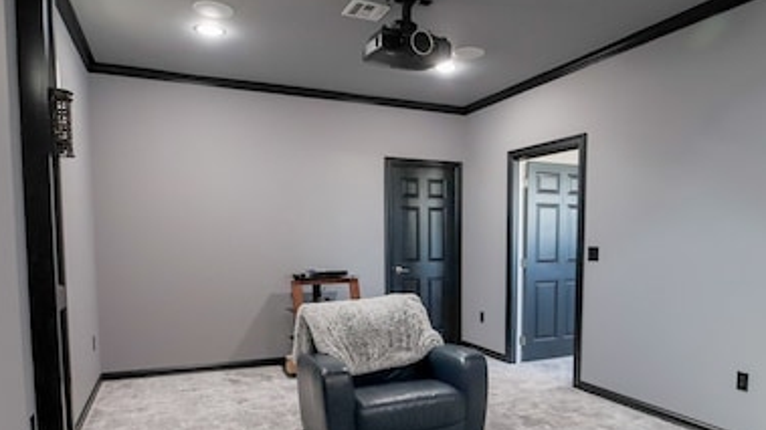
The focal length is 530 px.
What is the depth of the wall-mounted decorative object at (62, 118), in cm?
247.7
